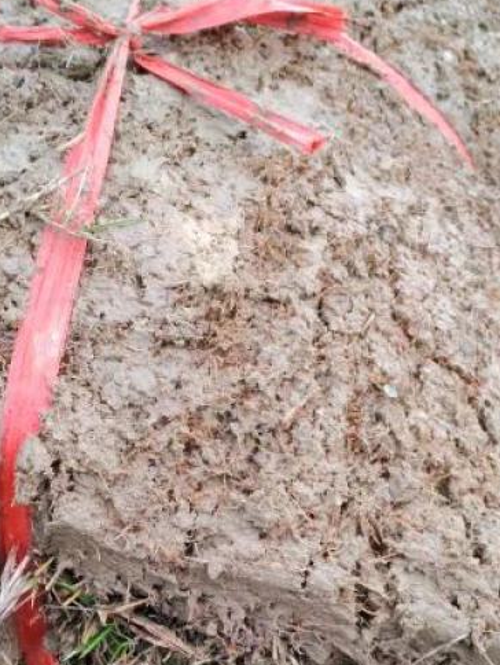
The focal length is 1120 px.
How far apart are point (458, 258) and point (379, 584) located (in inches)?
35.2

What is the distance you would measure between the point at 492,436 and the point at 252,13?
1.00 metres

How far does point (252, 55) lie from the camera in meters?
2.44

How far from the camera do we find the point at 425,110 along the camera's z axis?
264cm

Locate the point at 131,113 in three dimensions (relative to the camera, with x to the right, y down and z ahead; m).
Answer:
(-0.22, -0.41, 2.14)

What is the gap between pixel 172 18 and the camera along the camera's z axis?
7.52 ft

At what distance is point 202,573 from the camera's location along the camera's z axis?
1600mm

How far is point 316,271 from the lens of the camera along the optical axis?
1982 millimetres

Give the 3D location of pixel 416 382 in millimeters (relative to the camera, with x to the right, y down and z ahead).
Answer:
(288, 88, 1937)

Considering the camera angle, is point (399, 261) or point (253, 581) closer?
point (253, 581)

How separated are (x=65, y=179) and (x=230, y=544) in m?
0.73

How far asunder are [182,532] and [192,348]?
1.08ft

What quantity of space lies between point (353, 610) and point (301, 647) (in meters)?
0.10

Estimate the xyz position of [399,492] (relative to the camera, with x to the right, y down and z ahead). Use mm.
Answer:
(235, 253, 1759)

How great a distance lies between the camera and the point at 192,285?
1882 mm

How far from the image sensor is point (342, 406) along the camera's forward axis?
5.93ft

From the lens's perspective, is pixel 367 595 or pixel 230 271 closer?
pixel 367 595

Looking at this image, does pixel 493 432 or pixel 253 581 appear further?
pixel 493 432

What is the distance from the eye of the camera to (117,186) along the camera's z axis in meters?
2.00

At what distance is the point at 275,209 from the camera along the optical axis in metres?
2.06

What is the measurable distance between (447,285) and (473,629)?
2.59 ft
